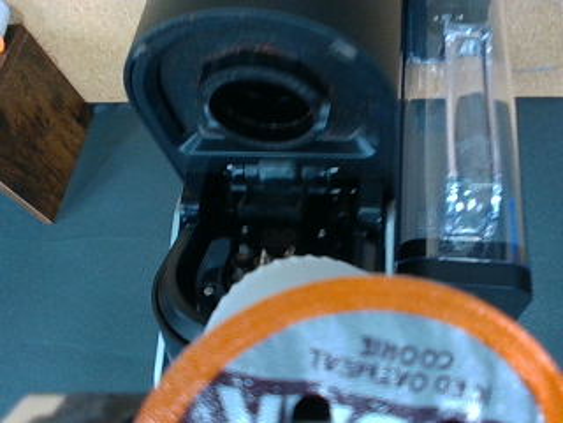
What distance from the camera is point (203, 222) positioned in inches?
11.37

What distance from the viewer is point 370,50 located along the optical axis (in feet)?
0.66

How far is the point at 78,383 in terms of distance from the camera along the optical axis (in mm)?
532

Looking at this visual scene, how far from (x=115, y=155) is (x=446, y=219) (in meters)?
0.49

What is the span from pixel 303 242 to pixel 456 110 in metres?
0.12

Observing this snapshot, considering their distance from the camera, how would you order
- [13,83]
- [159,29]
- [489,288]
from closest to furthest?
[159,29] → [489,288] → [13,83]

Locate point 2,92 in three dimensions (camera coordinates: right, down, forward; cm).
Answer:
(-30.6, -12.5, 57.5)

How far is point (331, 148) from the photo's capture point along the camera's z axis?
0.26 metres

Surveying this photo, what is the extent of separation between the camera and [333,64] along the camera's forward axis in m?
0.22

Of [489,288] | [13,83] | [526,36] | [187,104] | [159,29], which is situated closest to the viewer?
[159,29]

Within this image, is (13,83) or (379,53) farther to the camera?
(13,83)

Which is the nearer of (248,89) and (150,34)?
(150,34)

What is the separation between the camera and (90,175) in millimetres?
673

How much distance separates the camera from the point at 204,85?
0.748 feet

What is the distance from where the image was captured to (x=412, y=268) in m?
0.32

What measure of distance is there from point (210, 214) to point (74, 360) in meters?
0.34

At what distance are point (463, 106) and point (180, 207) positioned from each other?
0.17 metres

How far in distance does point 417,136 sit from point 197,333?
0.701 feet

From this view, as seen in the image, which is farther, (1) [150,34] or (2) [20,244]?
(2) [20,244]

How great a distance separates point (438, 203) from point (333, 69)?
134mm

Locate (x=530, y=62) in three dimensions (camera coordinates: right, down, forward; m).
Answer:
(0.248, -0.153, 0.560)

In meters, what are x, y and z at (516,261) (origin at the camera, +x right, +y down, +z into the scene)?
(0.129, 0.029, 0.309)

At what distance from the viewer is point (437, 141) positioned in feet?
1.16
